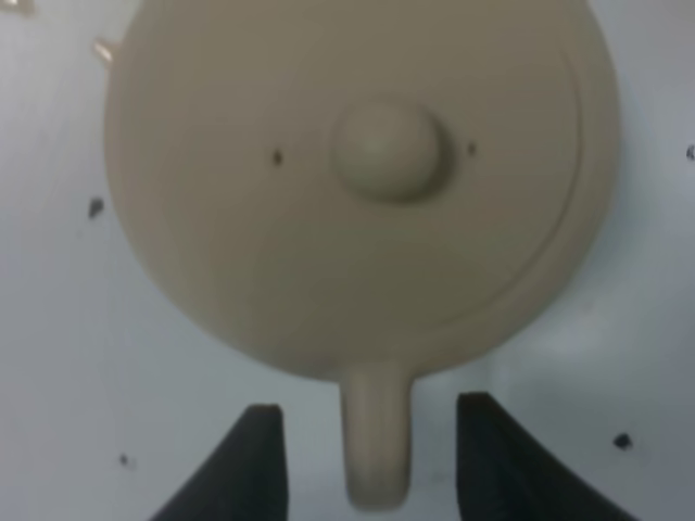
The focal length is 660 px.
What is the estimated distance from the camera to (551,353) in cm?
18.0

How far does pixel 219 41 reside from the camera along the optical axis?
0.11m

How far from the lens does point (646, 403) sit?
0.601 ft

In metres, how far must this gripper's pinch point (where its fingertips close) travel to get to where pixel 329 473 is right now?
0.07

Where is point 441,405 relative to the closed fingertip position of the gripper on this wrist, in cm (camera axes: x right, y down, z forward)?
(2.2, 0.9, 6.1)

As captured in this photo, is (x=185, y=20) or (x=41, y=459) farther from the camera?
(x=41, y=459)

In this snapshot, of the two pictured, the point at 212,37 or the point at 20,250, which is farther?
the point at 20,250

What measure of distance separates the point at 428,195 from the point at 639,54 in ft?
0.30

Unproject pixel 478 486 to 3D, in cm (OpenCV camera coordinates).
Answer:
(2.1, 3.7, 10.8)

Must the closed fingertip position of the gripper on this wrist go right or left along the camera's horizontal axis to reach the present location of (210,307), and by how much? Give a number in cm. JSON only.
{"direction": "left", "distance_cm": 2.8}

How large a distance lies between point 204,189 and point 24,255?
0.08 m

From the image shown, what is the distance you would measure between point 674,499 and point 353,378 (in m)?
0.12

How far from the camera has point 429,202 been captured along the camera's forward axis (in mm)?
110

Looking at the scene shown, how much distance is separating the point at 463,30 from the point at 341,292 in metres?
0.05

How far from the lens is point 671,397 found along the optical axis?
0.601 ft

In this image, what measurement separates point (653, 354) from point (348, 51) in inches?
4.96

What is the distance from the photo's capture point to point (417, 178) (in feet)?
0.34

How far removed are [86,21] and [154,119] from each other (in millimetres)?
64

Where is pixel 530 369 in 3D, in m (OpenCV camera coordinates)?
(0.049, 0.029, 0.180)

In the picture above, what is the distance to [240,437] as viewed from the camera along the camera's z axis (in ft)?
0.33

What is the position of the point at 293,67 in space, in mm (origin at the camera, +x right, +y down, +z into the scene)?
(-9, -31, 106)

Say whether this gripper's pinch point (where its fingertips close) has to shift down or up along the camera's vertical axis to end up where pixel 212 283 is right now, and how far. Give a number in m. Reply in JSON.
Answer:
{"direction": "up", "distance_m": 0.026}

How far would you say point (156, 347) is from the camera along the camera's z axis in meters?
0.17

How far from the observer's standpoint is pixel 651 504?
0.19m

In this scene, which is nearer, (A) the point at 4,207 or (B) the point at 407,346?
(B) the point at 407,346
